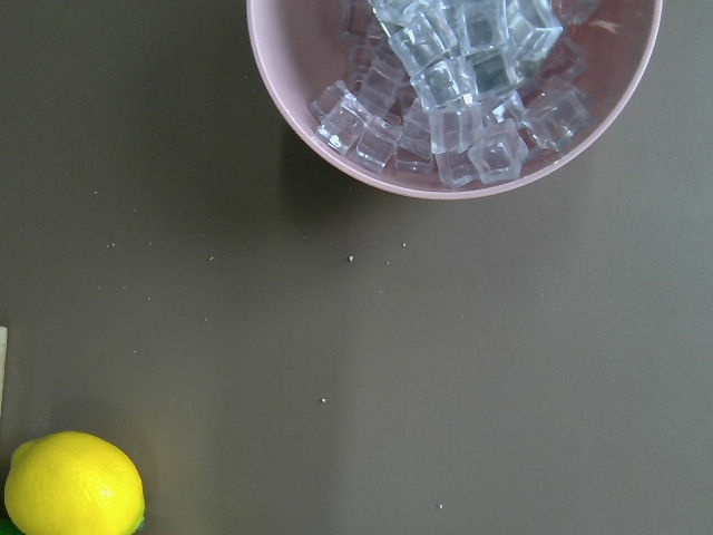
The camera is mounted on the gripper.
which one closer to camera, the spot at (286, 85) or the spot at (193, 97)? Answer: spot at (286, 85)
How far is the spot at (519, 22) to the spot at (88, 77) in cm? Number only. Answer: 30.0
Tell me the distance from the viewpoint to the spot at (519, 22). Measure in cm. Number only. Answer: 25.4
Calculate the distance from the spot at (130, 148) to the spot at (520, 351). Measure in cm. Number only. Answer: 30.7
